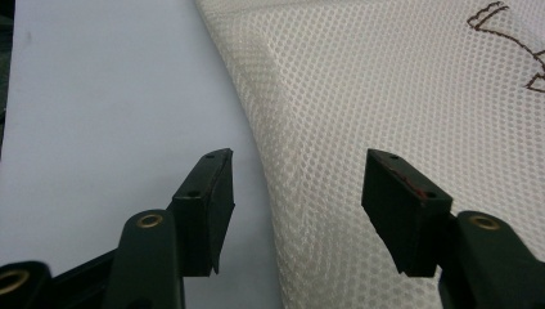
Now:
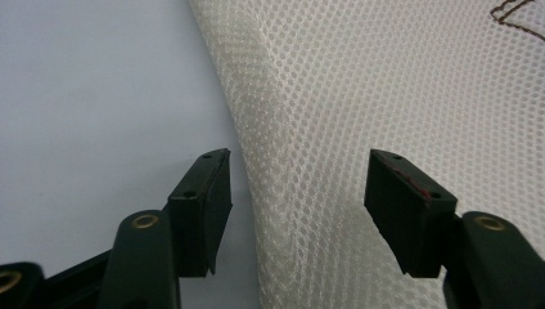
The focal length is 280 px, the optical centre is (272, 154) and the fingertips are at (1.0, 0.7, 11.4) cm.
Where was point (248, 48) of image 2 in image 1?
[259, 59]
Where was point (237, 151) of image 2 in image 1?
[255, 157]
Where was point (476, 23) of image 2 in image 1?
[455, 31]
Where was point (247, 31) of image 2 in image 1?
[257, 46]
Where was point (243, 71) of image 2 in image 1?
[255, 78]
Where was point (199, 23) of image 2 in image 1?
[216, 42]
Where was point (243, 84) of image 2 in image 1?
[256, 88]
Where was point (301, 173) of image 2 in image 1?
[311, 173]
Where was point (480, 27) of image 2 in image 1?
[458, 34]
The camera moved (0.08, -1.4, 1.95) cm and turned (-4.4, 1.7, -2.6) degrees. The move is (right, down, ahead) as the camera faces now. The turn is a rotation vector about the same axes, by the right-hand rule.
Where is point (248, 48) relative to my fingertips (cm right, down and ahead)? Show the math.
In image 1: (259, 59)
Lens distortion: small, but there's too little parallax to triangulate reliably
Estimated depth ≈ 13.5 cm
Right of the camera = (x - centre x) × depth / focal length = (248 - 272) × 13.5 / 280 = -1.2 cm
Down from the camera = (y - centre y) × depth / focal length = (48 - 154) × 13.5 / 280 = -5.1 cm
Offset = (right, down, depth) - fingertips = (-1.2, -5.1, 13.5) - (1.0, 0.7, 11.4) = (-2.2, -5.8, 2.1) cm
Between the fingers? no
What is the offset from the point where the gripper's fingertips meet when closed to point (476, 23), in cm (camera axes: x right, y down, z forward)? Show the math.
In image 1: (455, 31)
Lens distortion: small
Corrected for the turn = (455, 31) rotated by (4.4, -1.7, 2.6) degrees = (456, 16)
Shift in x = 456 - 476 = -20 px
Pixels from centre = 456 - 272 = 184 px
Depth = (focal length × move right - pixels from centre × move ahead) / shift = (280 × 0.08 - 184 × 1.95) / (-20) = (22.4 - 358.8) / (-20) = -336.4 / (-20) = 16.8 cm
Right of the camera = (x - centre x) × depth / focal length = (476 - 272) × 16.8 / 280 = 12.2 cm
Down from the camera = (y - centre y) × depth / focal length = (23 - 154) × 16.8 / 280 = -7.9 cm
Offset = (right, down, depth) - fingertips = (12.2, -7.9, 16.8) - (1.0, 0.7, 11.4) = (11.2, -8.6, 5.4) cm
Between the fingers? no
